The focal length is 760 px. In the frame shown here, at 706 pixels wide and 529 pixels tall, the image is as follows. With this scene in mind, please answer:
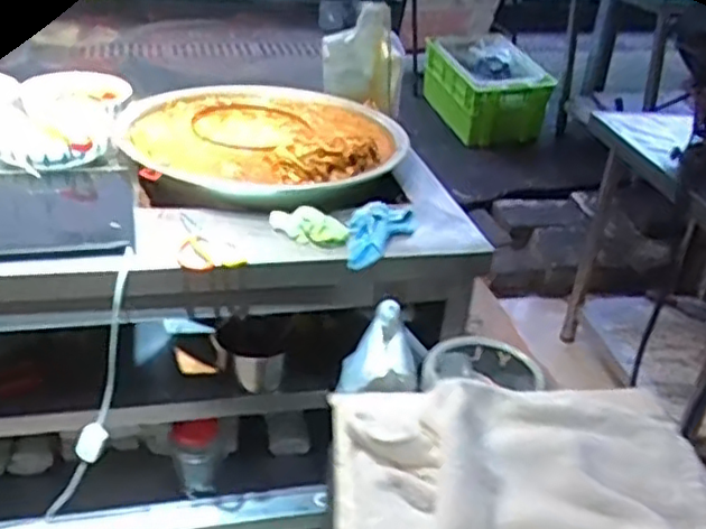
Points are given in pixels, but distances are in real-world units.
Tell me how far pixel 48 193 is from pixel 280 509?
770 mm

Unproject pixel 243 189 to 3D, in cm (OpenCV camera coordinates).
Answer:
(-19.7, -13.4, 136.3)

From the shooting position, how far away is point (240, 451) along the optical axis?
5.642 ft

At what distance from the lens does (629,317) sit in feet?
8.059

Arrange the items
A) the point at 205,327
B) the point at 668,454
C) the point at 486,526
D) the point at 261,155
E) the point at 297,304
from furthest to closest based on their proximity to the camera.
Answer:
the point at 205,327, the point at 261,155, the point at 297,304, the point at 668,454, the point at 486,526

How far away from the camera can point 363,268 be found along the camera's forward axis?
48.63 inches

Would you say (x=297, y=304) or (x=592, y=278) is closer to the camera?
(x=297, y=304)

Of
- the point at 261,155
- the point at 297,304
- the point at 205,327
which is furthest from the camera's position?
the point at 205,327

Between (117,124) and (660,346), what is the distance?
1.749 meters

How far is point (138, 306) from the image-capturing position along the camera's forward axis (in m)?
1.191

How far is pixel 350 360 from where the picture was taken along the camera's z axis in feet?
4.436

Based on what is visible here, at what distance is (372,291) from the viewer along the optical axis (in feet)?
4.266

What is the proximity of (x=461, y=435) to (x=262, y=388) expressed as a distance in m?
0.815

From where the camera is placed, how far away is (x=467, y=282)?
1.365m

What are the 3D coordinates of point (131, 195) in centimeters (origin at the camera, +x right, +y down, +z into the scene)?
(-41.3, -12.8, 140.9)

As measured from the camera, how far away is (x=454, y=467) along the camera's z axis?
63.5 centimetres

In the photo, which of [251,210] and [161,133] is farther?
[161,133]

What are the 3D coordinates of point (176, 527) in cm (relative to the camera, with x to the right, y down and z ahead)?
(-35.7, 53.1, 152.8)

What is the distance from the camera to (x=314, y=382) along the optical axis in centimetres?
156.2

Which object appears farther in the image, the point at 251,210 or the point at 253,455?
the point at 253,455

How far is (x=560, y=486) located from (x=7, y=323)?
0.908m

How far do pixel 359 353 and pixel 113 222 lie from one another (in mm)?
471

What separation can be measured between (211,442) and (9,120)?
75.5cm
